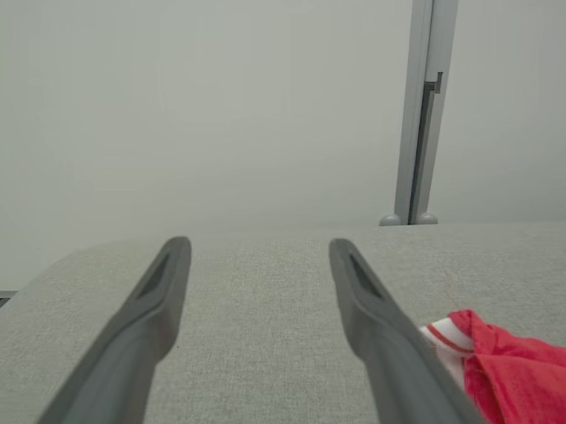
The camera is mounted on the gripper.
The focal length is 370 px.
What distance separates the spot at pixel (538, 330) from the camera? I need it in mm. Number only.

259

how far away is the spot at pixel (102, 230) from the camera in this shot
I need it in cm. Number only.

77.8

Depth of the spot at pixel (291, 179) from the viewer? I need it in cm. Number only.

70.7

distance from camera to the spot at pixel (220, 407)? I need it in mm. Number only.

225

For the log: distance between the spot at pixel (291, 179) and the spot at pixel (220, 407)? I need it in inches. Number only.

20.5

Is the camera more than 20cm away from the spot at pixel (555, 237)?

Yes.

